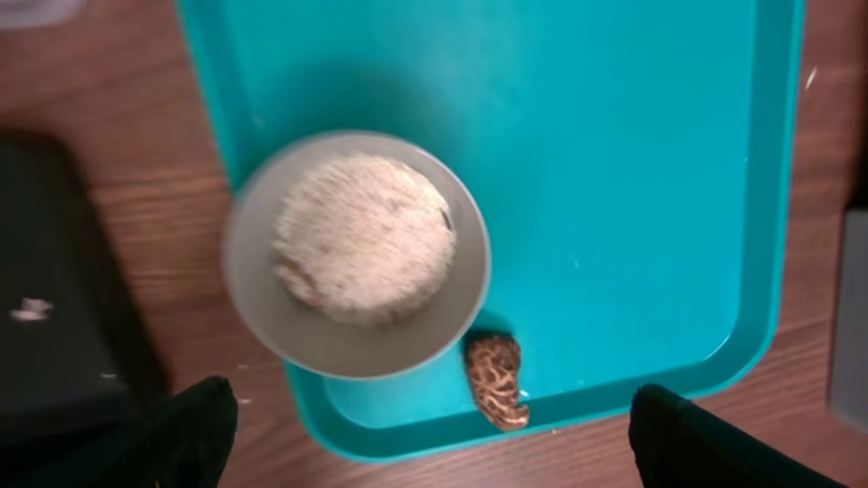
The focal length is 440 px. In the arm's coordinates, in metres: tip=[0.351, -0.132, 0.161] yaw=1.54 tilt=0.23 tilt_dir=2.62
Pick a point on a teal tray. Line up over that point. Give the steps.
Teal tray: at (601, 109)
Where the gripper would land: (404, 240)
Error right in the image: about 0.110 m
Error up in the image: about 0.069 m
Image right, in the arm's axes = (cos(yaw), sin(yaw)) = (cos(1.54), sin(1.54)) = (0.031, 1.000)
Image up, in the arm's axes = (-sin(yaw), cos(yaw)) = (-1.000, 0.031)
Move = error right * image right + error up * image up = 0.110 * (0.031, 1.000) + 0.069 * (-1.000, 0.031) = (-0.066, 0.112) m
New position = tip + move = (0.351, -0.132) + (-0.066, 0.112) = (0.285, -0.020) m
Length of the move = sqrt((-0.066)^2 + 0.112^2) = 0.130 m
Lined up already (within 0.02 m)? 0.130 >= 0.02, so no
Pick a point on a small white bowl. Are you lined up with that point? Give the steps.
Small white bowl: at (345, 351)
Where the gripper would land: (404, 240)
Error right in the image: about -0.032 m
Error up in the image: about -0.057 m
Image right, in the arm's axes = (cos(yaw), sin(yaw)) = (cos(1.54), sin(1.54)) = (0.031, 1.000)
Image up, in the arm's axes = (-sin(yaw), cos(yaw)) = (-1.000, 0.031)
Move = error right * image right + error up * image up = -0.032 * (0.031, 1.000) + (-0.057) * (-1.000, 0.031) = (0.056, -0.034) m
New position = tip + move = (0.351, -0.132) + (0.056, -0.034) = (0.407, -0.166) m
Length of the move = sqrt(0.056^2 + (-0.034)^2) = 0.066 m
Lined up (within 0.02 m)? 0.066 >= 0.02, so no
